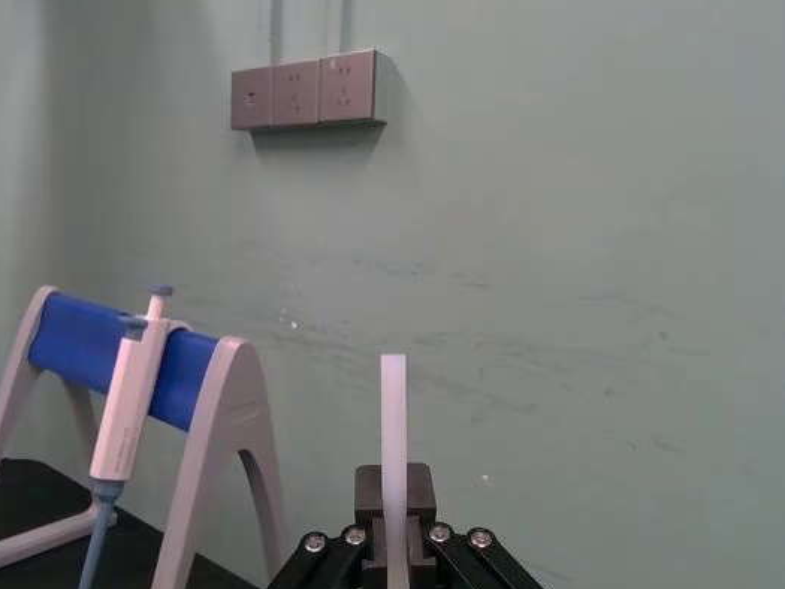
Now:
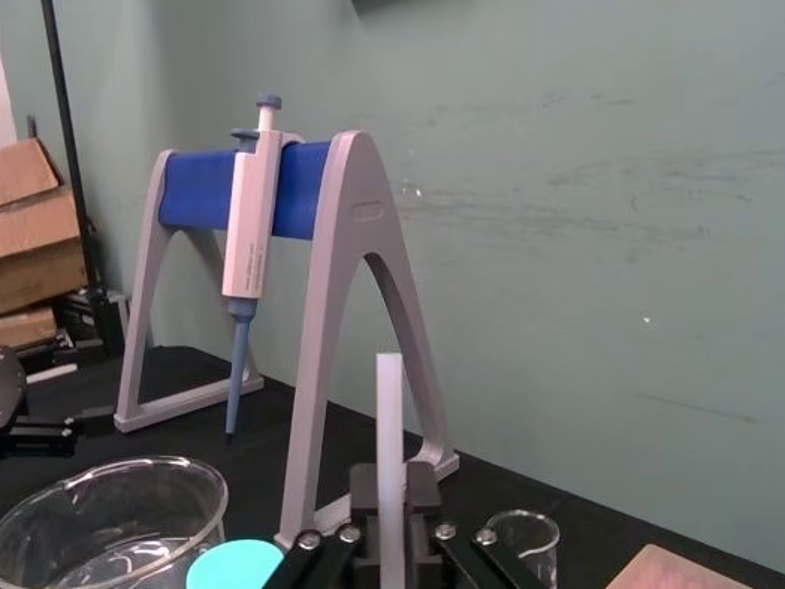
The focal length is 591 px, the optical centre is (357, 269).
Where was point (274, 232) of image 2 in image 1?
[150, 412]
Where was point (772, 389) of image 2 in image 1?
[580, 552]
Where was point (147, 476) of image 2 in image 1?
out of view
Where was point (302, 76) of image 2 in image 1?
[195, 192]
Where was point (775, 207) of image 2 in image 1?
[590, 398]
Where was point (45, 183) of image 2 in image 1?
out of view
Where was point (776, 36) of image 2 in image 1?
[597, 261]
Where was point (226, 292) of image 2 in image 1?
[95, 473]
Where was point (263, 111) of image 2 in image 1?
[154, 299]
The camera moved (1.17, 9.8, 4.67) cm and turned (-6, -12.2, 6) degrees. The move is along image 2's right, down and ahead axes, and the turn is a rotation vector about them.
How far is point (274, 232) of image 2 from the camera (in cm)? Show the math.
Same point in image 1: (150, 412)
Lens distortion: small
Without the rotation = (150, 412) rotated by (6, 12.2, -6) degrees = (298, 356)
Shift in y = 356 - 232 = 124 px
Pixels from centre = 356 - 269 = 87 px
Depth = (focal length * move down - pixels from centre * move ahead) / shift = (591 * 9.8 - 87 * 4.67) / 124 = (5791.8 - 406.29) / 124 = 5385.51 / 124 = 43.4 cm
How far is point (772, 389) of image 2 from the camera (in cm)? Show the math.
Same point in image 1: (580, 552)
Lens distortion: small
Without the rotation = (580, 552) rotated by (6, 12.2, -6) degrees = (753, 474)
Shift in y = 474 - 389 = 85 px
Pixels from centre = 474 - 269 = 205 px
Depth = (focal length * move down - pixels from centre * move ahead) / shift = (591 * 9.8 - 205 * 4.67) / 85 = (5791.8 - 957.35) / 85 = 4834.45 / 85 = 56.9 cm
